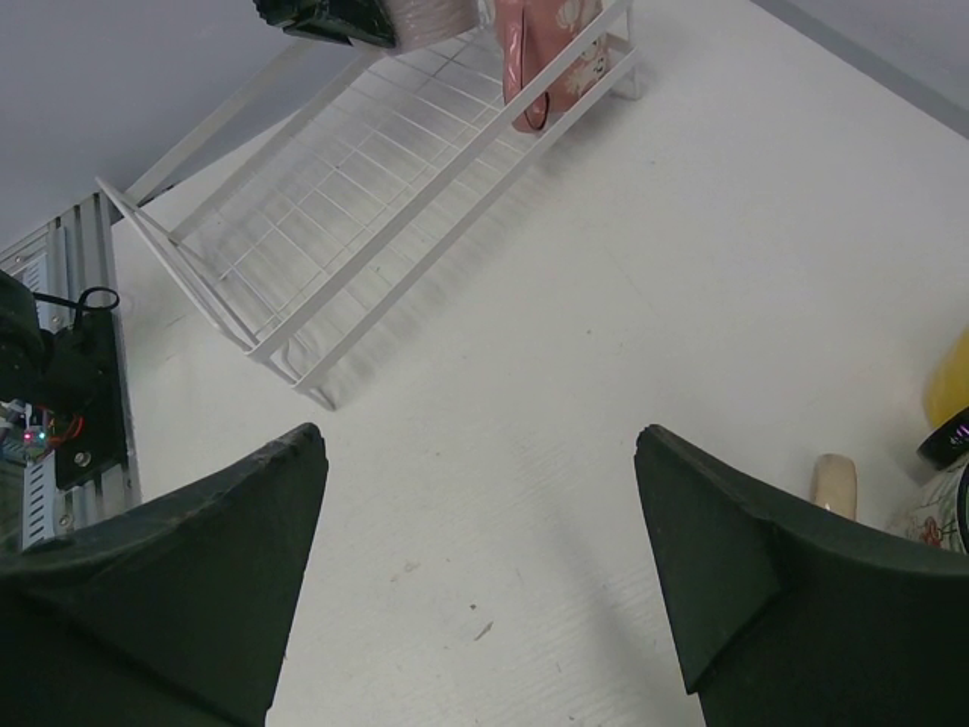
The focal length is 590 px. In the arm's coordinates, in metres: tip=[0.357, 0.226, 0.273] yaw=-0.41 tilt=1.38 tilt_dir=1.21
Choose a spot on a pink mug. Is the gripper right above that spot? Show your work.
Pink mug: pixel (536, 29)
Spot straight below the gripper: (604, 582)
Offset right in the image: about 0.002 m
Offset up in the image: about 0.363 m
Image right, in the arm's axes = (cos(yaw), sin(yaw)) = (cos(-0.41), sin(-0.41)) = (0.917, -0.399)
Image up, in the arm's axes = (-sin(yaw), cos(yaw)) = (0.399, 0.917)
Move = offset right * image right + offset up * image up = 0.002 * (0.917, -0.399) + 0.363 * (0.399, 0.917) = (0.147, 0.332) m
Goal = tip + move = (0.357, 0.226) + (0.147, 0.332) = (0.504, 0.558) m
Length of the move = sqrt(0.147^2 + 0.332^2) = 0.363 m
Lined up (within 0.02 m)? 0.363 >= 0.02, so no
